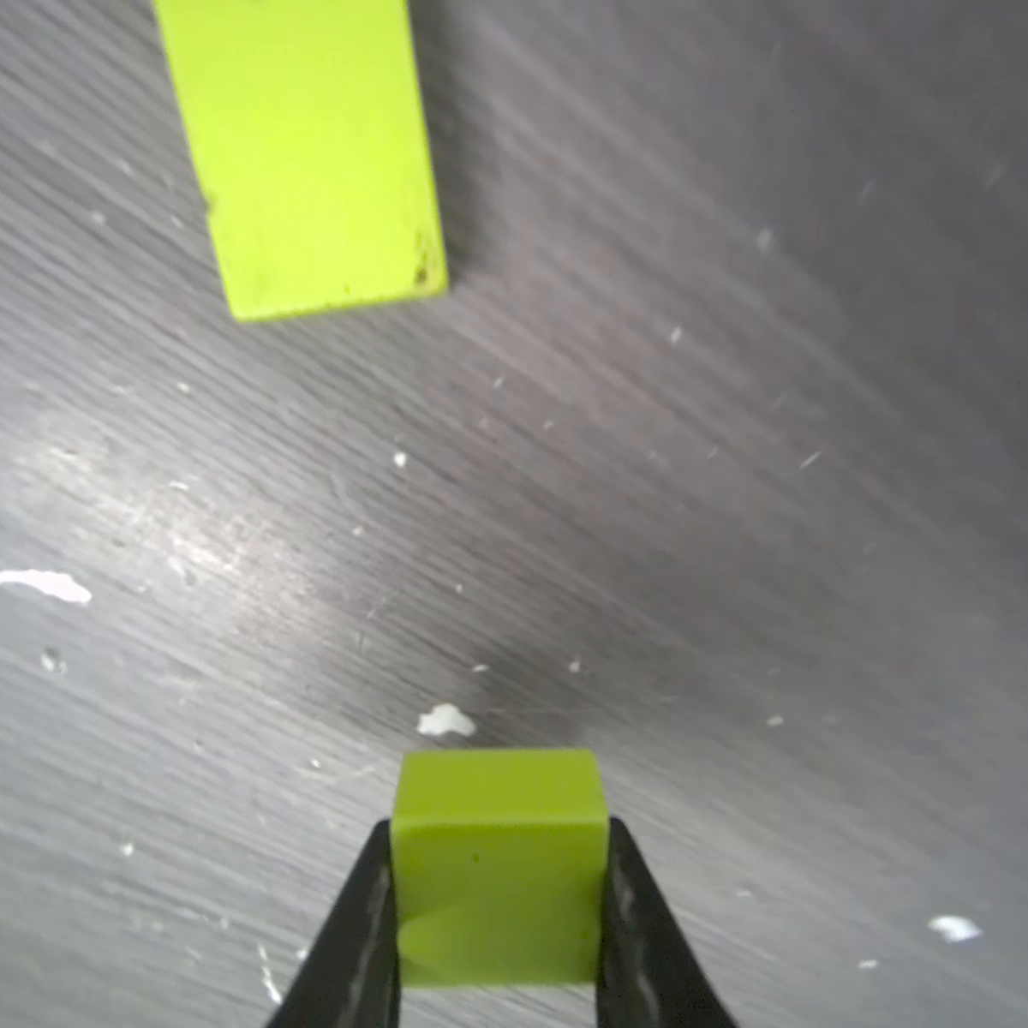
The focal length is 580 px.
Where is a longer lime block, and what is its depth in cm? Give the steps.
Location: (502, 815)
Opposite edges: (393, 868), (605, 868)
Apparent size = 605 − 393 = 212 px
Actual size ≈ 2.9 cm
Distance from the camera = focal length × actual size / apparent size = 580 × 2.9 / 212 = 7.9 cm
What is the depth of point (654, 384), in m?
0.097
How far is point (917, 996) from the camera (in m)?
0.141
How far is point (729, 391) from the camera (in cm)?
9.8
